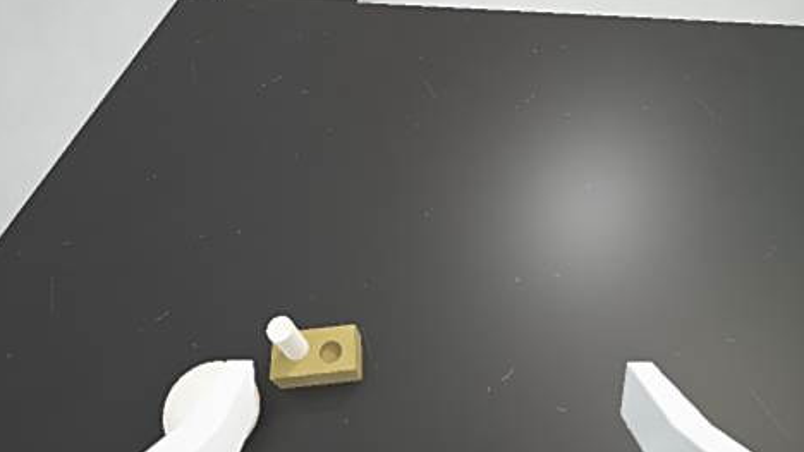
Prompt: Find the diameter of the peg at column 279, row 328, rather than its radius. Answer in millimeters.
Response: Around 17 mm

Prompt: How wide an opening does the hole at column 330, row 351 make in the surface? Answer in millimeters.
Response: Around 17 mm

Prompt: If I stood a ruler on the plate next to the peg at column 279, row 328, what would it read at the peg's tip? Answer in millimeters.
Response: Around 44 mm

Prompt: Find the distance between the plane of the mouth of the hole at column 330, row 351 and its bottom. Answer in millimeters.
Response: Around 7 mm

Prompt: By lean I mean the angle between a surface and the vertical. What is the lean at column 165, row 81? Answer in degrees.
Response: Around 90°

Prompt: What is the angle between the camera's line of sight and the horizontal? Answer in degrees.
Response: Around 59°

